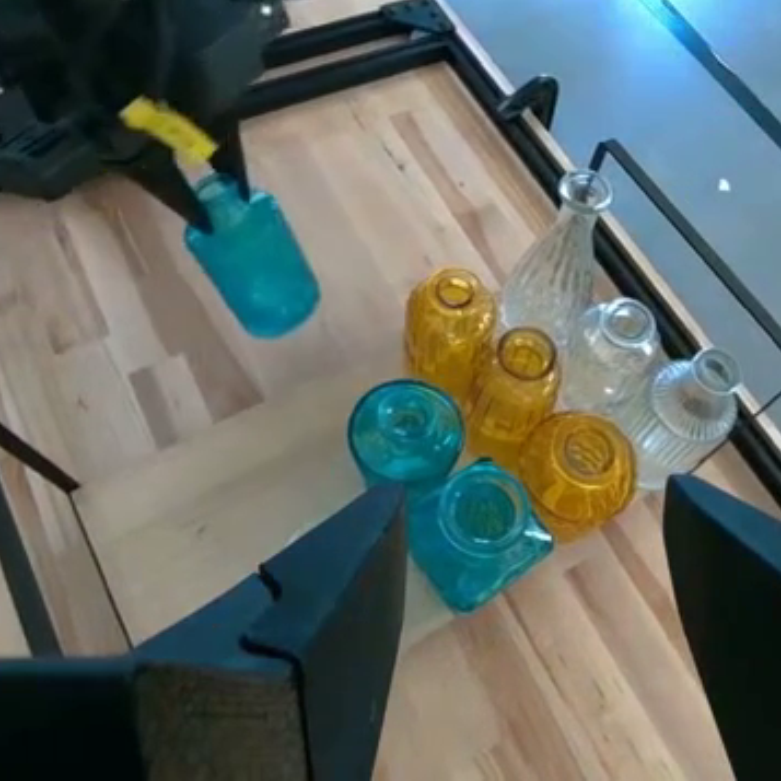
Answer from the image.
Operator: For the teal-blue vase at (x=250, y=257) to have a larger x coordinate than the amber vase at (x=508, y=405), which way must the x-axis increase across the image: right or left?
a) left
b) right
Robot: a) left
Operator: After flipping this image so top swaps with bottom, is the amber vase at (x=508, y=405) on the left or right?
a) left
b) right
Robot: b) right
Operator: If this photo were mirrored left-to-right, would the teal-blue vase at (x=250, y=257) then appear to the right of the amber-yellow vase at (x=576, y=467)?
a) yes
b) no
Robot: a) yes
